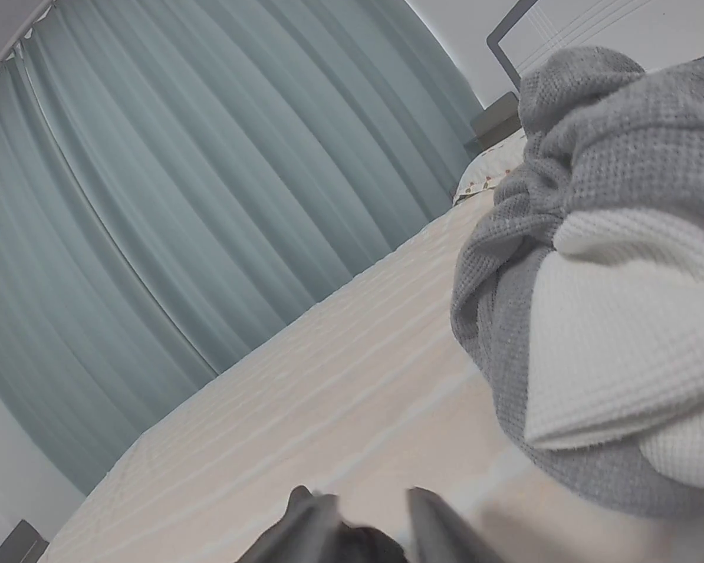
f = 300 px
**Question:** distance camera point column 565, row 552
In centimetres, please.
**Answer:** Somewhere near 6.1 cm.

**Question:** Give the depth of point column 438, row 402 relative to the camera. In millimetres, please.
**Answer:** About 180 mm from the camera.

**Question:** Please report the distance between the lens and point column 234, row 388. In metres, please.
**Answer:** 0.632 m from the camera.

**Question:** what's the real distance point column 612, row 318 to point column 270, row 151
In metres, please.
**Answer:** They're about 1.355 m apart.

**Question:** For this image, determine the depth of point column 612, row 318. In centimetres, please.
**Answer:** Roughly 6.6 cm from the viewpoint.

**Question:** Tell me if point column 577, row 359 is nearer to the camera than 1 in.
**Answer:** nope

